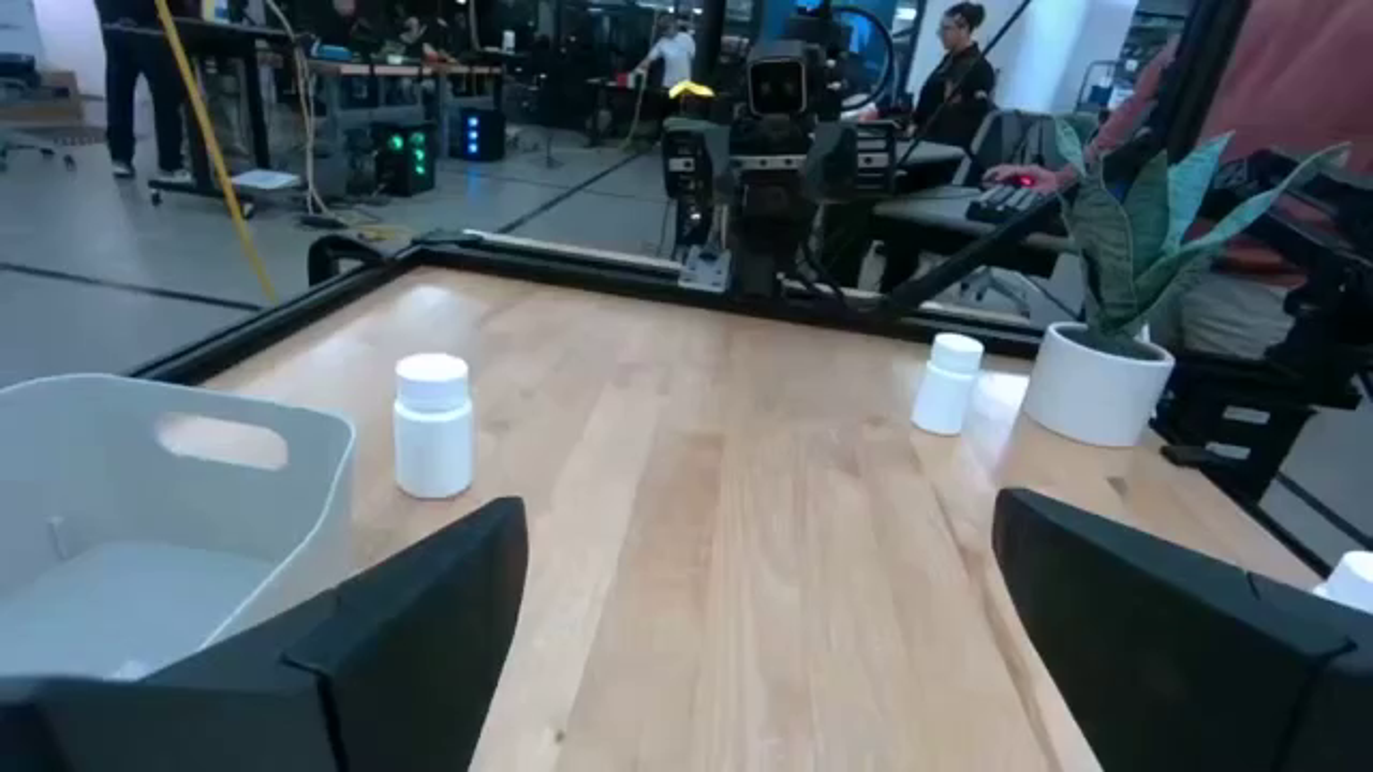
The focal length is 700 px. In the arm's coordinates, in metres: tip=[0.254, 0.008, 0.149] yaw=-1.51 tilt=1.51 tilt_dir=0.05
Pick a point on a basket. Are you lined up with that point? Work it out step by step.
Basket: pixel (149, 515)
Spot straight below the gripper: below the picture
Error right in the picture ~ -0.242 m
Error up in the picture ~ 0.174 m
Picture right, in the arm's axes = (cos(yaw), sin(yaw)) = (cos(-1.51), sin(-1.51)) = (0.061, -0.998)
Picture up, in the arm's axes = (-sin(yaw), cos(yaw)) = (0.998, 0.061)
Move = error right * picture right + error up * picture up = -0.242 * (0.061, -0.998) + 0.174 * (0.998, 0.061) = (0.159, 0.252) m
Target = tip + move = (0.254, 0.008) + (0.159, 0.252) = (0.413, 0.260) m
Length of the move = sqrt(0.159**2 + 0.252**2) = 0.298 m
Lined up (within 0.02 m)? 0.298 >= 0.02, so no
